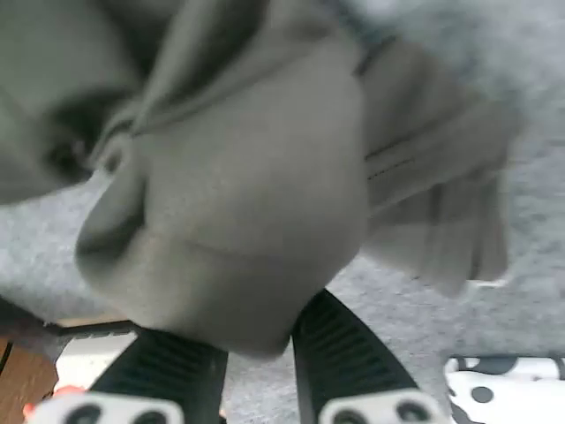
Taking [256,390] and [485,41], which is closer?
[485,41]

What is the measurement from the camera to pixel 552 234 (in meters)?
0.173

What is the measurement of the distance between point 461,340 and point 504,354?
0.027 m

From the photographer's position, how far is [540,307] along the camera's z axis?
0.198 m

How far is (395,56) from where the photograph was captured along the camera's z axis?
5.15 inches

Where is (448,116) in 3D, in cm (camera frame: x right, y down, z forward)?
(5.8, -3.2, 13.8)

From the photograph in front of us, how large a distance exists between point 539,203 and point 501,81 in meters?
0.057

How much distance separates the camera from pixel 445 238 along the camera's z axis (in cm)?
16.5

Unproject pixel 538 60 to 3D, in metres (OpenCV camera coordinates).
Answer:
(0.087, -0.050, 0.134)

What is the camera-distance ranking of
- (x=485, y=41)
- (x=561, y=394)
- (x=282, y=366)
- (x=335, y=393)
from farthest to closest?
(x=282, y=366)
(x=561, y=394)
(x=485, y=41)
(x=335, y=393)

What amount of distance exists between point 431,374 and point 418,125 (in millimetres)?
167

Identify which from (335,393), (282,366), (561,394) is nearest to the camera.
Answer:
(335,393)

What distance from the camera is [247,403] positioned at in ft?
0.925

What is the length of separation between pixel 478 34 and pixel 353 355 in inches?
4.35

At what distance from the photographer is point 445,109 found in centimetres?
13.7

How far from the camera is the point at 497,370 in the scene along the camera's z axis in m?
0.218

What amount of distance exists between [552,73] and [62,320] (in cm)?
28.1

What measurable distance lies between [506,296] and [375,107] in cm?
12.5

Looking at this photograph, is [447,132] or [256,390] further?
[256,390]

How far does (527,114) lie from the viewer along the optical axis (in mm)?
145

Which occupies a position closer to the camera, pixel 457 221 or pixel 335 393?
pixel 335 393

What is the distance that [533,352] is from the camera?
0.218 m

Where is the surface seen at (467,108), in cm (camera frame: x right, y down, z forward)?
(6.4, -3.4, 13.6)
